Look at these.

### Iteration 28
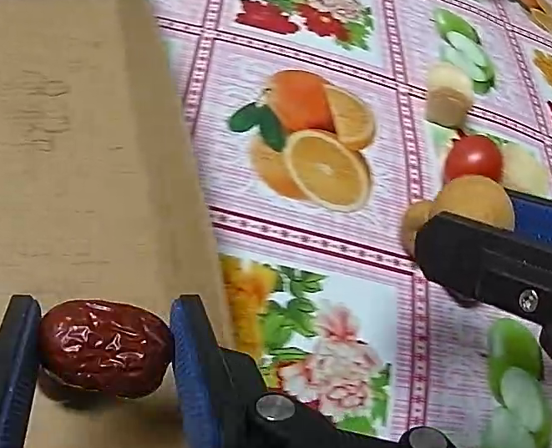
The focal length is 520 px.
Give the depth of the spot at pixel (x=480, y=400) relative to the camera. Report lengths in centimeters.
21.5 cm
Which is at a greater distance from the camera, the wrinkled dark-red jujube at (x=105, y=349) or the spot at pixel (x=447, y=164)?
The spot at pixel (x=447, y=164)

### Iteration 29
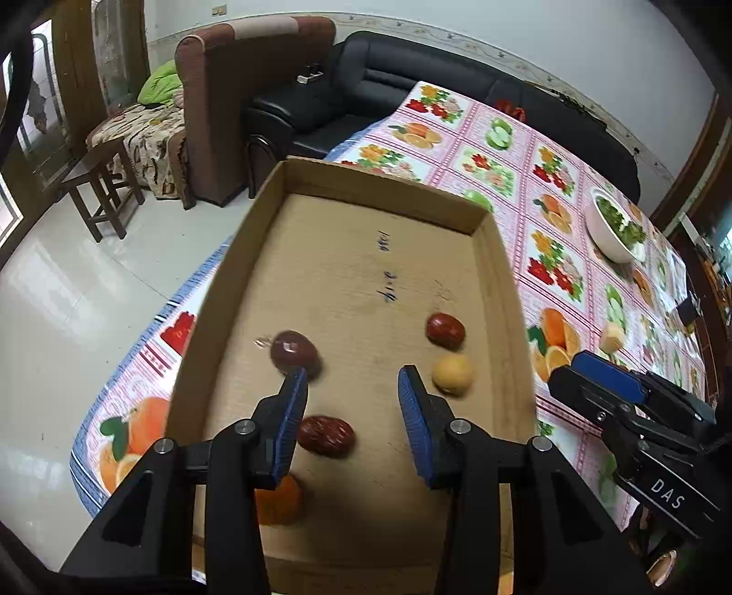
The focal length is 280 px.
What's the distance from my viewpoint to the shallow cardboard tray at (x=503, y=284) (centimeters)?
20.8 cm
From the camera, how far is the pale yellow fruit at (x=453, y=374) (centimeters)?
16.3 cm
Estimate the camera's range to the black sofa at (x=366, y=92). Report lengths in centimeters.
114.2 cm

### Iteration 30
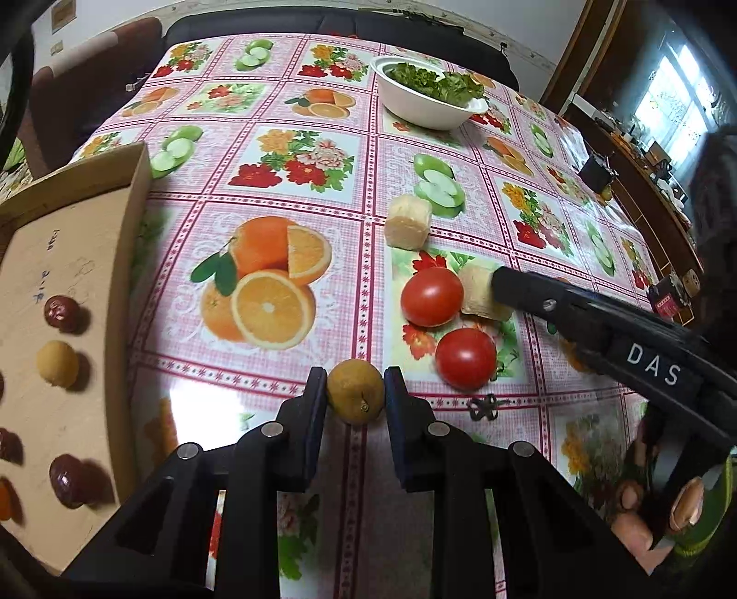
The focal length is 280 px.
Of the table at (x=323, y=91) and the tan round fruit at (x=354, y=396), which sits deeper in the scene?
The table
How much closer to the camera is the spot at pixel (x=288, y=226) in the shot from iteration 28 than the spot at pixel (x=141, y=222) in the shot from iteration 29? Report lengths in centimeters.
100.5 cm
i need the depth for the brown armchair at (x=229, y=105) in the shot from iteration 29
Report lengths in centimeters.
92.7 cm
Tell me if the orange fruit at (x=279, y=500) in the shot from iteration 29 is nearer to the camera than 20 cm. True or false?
True
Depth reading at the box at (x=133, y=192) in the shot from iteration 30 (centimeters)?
12.8 cm
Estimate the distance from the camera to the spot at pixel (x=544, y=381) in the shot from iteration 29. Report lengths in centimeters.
19.7 cm
